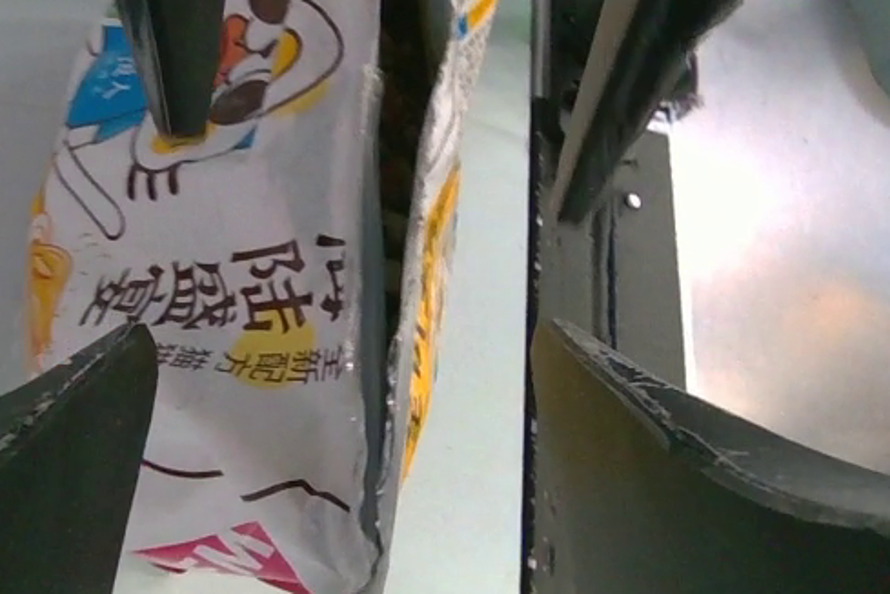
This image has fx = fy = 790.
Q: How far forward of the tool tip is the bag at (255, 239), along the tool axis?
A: About 5.6 cm.
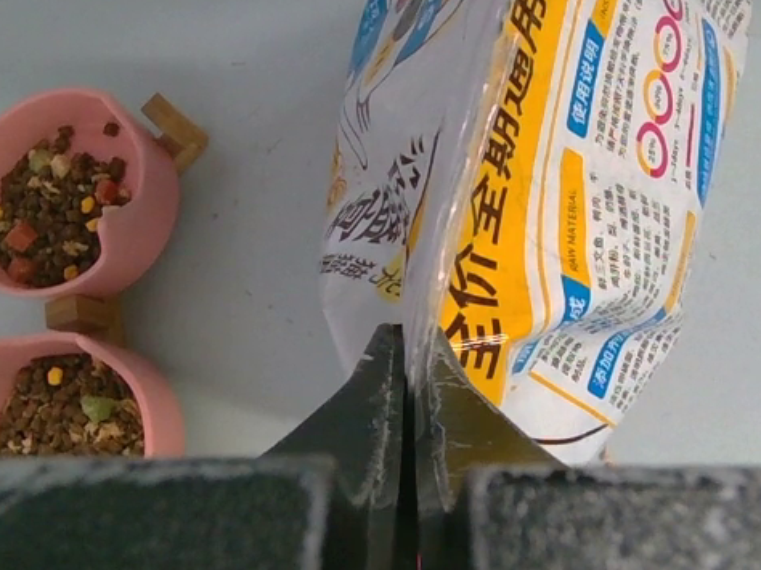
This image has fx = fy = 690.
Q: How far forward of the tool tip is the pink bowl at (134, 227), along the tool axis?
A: About 18.0 cm.
